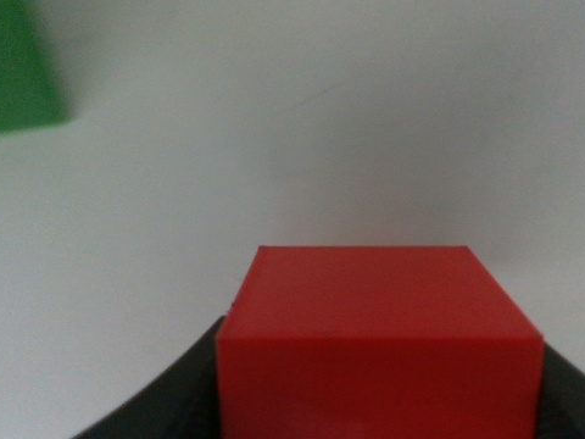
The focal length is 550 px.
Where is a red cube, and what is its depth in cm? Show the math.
Pixel: (379, 345)
Opposite edges: (216, 342), (542, 342)
Apparent size = 542 - 216 = 326 px
True size ≈ 5.3 cm
Distance = focal length · true size / apparent size = 550 · 5.3 / 326 = 8.9 cm
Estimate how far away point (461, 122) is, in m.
0.164
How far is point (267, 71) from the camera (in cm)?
15.5
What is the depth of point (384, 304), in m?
0.099
